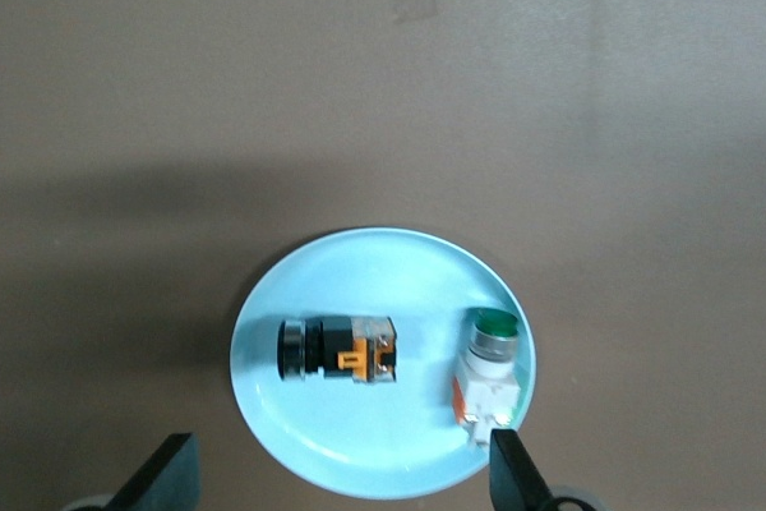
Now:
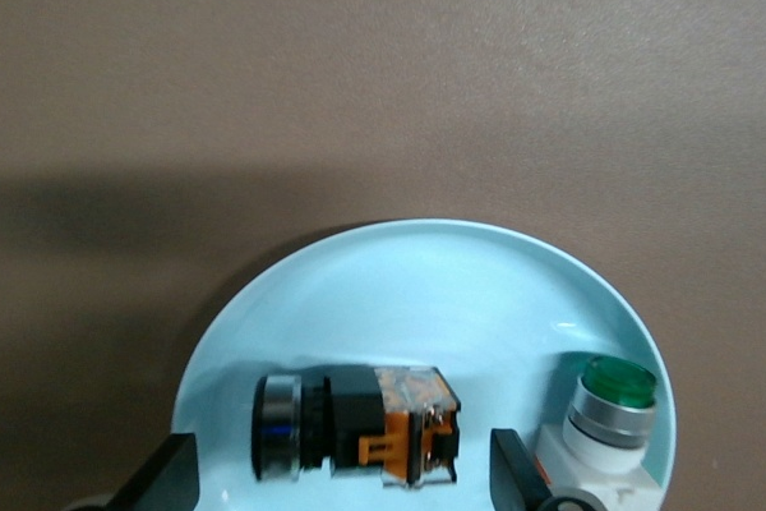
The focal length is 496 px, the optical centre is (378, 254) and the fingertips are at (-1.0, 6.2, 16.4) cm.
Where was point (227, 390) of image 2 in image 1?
[263, 329]
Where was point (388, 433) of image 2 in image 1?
[355, 351]
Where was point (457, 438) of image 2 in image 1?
[395, 355]
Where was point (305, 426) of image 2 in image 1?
[308, 347]
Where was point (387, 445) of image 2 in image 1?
[354, 358]
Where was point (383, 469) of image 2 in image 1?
[353, 372]
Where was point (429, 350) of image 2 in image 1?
[385, 305]
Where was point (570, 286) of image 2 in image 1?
[469, 267]
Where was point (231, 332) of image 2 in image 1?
[264, 295]
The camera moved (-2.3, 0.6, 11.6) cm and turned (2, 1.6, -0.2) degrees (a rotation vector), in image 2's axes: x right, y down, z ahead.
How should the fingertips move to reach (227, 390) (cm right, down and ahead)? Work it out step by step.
Same point in image 1: (263, 329)
Lens distortion: small
With the camera's turn undone = (263, 329) rotated by (-2, -1.6, 0.2) degrees = (247, 347)
Parallax in y = 347 - 390 = -43 px
Pixels from centre = 347 - 254 = 93 px
Depth = (focal length · move down - pixels from centre · move ahead) / parallax = (496 · 0.6 - 93 · 11.6) / (-43) = (297.6 - 1078.8) / (-43) = -781.2 / (-43) = 18.2 cm
Right of the camera = (x - centre x) · depth / focal length = (227 - 378) · 18.2 / 496 = -5.5 cm
Down from the camera = (y - centre y) · depth / focal length = (390 - 254) · 18.2 / 496 = 5.0 cm
From the fingertips = (right, down, depth) - fingertips = (-5.5, 5.0, 18.2) - (-1.0, 6.2, 16.4) = (-4.5, -1.2, 1.8) cm
Between the fingers? no
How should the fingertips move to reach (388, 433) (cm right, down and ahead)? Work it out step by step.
Same point in image 1: (355, 351)
Lens distortion: small
With the camera's turn undone = (355, 351) rotated by (-2, -1.6, 0.2) degrees = (340, 369)
Parallax in y = 369 - 433 = -64 px
Pixels from centre = 369 - 254 = 115 px
Depth = (focal length · move down - pixels from centre · move ahead) / parallax = (496 · 0.6 - 115 · 11.6) / (-64) = (297.6 - 1334) / (-64) = -1036.4 / (-64) = 16.2 cm
Right of the camera = (x - centre x) · depth / focal length = (388 - 378) · 16.2 / 496 = 0.3 cm
Down from the camera = (y - centre y) · depth / focal length = (433 - 254) · 16.2 / 496 = 5.8 cm
From the fingertips = (right, down, depth) - fingertips = (0.3, 5.8, 16.2) - (-1.0, 6.2, 16.4) = (1.3, -0.4, -0.2) cm
Between the fingers? yes
